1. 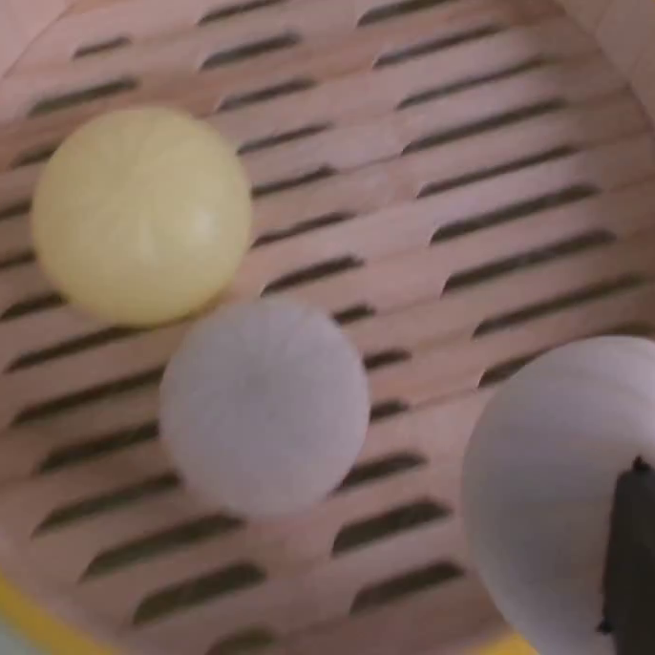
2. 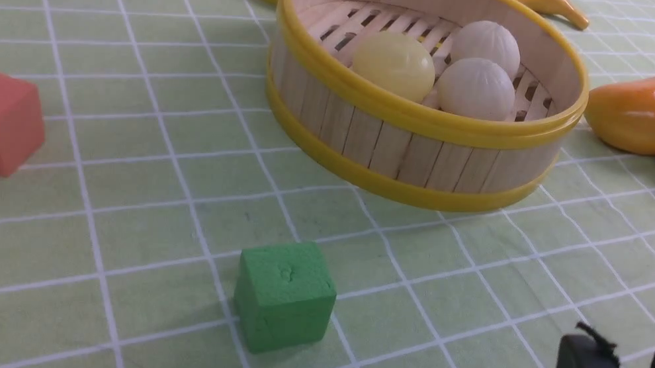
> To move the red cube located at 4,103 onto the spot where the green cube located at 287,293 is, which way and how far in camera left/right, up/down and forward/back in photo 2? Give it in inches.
5.5 in right, 3.4 in down and 1.1 in back.
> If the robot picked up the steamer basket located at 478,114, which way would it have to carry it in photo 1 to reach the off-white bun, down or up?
Down.
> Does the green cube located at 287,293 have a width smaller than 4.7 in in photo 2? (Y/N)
Y.
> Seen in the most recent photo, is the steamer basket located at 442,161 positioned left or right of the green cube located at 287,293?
Right.
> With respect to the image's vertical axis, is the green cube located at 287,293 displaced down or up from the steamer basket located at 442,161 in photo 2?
Down.
